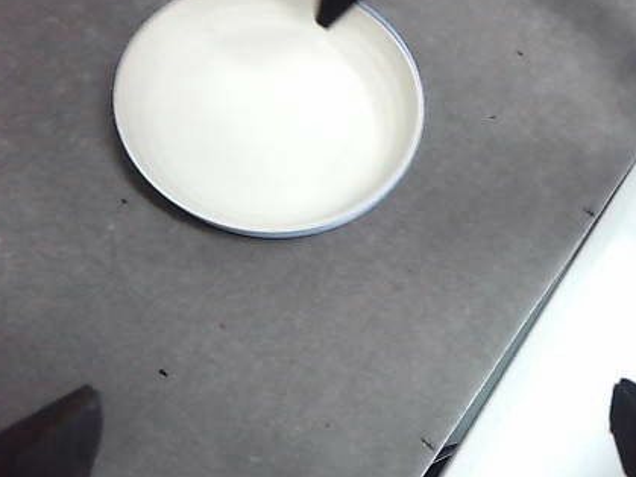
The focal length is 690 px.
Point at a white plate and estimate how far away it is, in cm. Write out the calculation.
Pixel: (264, 107)
Edge pixels: (126, 45), (407, 168)
Apparent span = √((407 - 126)² + (168 - 45)²) = 307 px
Actual span ≈ 21.7 cm
Distance from the camera = focal length × actual span / apparent span = 690 × 21.7 / 307 = 48.8 cm
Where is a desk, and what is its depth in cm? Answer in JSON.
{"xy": [14, 251], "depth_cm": 42.2}
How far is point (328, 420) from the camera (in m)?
0.401
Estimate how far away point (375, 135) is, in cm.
50.9
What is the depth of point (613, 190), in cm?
53.0
